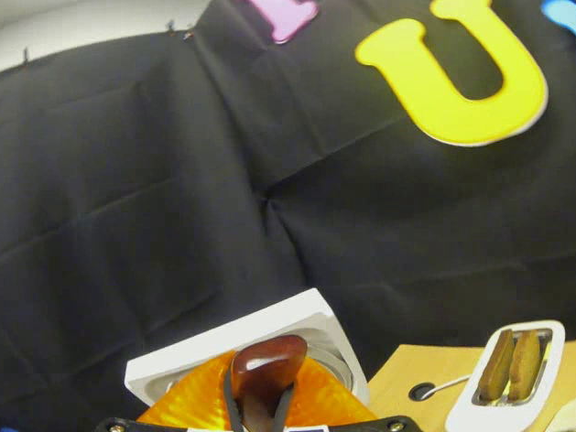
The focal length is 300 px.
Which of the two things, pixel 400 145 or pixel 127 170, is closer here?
pixel 400 145

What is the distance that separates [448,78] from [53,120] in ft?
3.42

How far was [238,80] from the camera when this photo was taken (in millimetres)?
668

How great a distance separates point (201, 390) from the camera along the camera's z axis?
9.1 cm

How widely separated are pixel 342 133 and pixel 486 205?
0.34 m

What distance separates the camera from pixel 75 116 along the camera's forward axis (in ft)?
2.30

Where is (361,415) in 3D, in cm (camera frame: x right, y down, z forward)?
(2.8, 7.7, 7.8)

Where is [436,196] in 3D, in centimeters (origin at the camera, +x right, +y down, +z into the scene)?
(29.5, -4.5, 53.1)

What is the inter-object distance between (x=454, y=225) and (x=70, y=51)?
130.3 centimetres

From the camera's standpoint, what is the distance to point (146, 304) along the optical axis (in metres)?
0.80

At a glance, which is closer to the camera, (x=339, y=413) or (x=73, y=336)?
(x=339, y=413)

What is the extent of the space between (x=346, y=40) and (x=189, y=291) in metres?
0.91

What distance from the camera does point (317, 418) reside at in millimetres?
77

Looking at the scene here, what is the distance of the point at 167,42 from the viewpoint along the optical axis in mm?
743

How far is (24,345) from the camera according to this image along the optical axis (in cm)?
50.2

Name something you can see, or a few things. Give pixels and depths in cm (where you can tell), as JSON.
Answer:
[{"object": "wooden table", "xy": [427, 366], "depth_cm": 54.6}, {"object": "white toaster", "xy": [505, 389]}, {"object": "spoon handle", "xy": [266, 366], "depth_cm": 9.1}, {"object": "cooker lid", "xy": [234, 339]}]

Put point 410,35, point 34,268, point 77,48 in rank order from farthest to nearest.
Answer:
point 77,48 > point 34,268 > point 410,35

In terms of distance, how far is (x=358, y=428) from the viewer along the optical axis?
0.210ft
